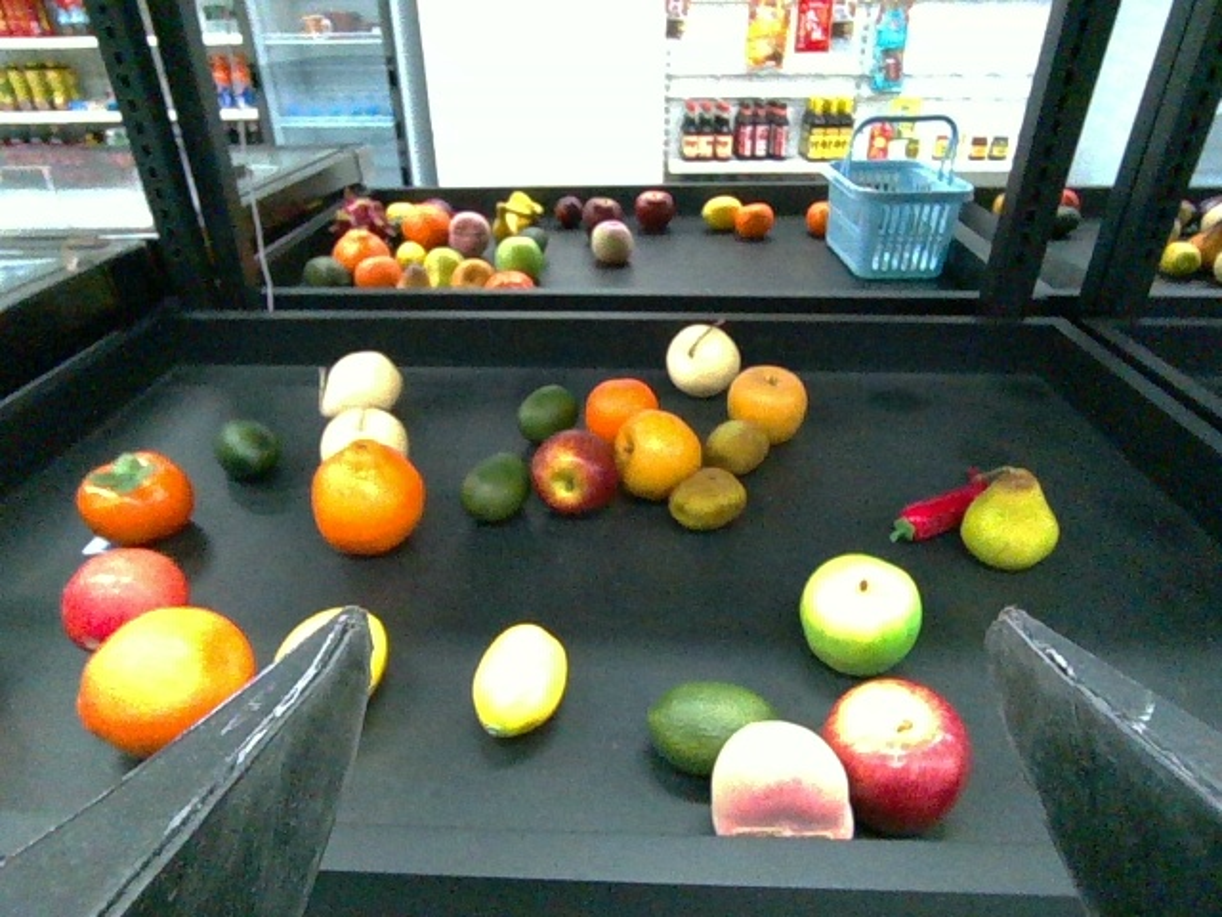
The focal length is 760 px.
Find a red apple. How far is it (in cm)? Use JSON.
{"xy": [892, 730], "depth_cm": 45.0}
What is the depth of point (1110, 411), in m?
0.868
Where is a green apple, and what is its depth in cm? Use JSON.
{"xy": [860, 606], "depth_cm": 54.6}
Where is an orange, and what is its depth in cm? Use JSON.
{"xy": [176, 660], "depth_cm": 48.0}
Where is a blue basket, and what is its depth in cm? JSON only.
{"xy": [892, 220], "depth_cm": 133.7}
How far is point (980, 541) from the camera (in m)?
0.660
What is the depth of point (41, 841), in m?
0.061
